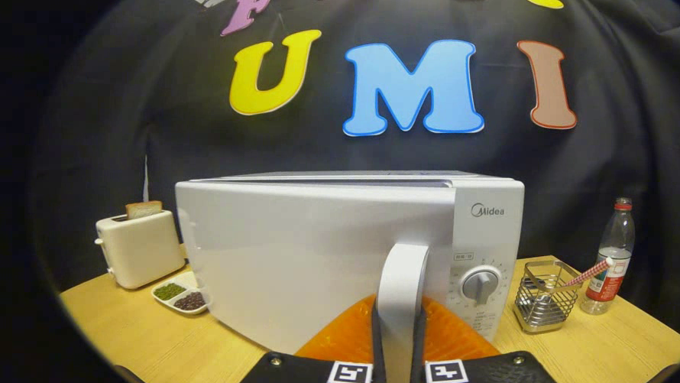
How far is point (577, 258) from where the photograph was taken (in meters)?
0.41

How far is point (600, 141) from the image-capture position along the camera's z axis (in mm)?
362

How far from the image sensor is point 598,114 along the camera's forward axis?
35.5cm

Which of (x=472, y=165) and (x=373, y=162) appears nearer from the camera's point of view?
(x=472, y=165)

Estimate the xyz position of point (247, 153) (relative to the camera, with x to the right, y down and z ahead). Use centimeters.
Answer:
(-27.6, -12.6, 69.1)

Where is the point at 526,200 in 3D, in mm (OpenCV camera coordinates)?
(427, 22, 465)

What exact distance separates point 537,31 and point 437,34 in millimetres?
313

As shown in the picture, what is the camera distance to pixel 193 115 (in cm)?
75.5

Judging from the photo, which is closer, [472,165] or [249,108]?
[472,165]

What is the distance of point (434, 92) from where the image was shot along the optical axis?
51.7 centimetres

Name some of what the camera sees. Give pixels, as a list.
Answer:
- microwave (330,257)
- white door handle (403,296)
- bottle (611,260)
- wooden desk (154,348)
- toaster (138,249)
- wire basket (546,296)

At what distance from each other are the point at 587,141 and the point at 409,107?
478mm

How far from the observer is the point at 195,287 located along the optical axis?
418 mm

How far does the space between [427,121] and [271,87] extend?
454mm

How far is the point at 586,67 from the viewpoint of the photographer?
347 millimetres

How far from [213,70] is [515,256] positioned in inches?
40.49

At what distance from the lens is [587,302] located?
0.20 m

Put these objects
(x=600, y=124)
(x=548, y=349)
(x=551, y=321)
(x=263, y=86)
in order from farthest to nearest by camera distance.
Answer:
(x=263, y=86) > (x=600, y=124) > (x=551, y=321) > (x=548, y=349)
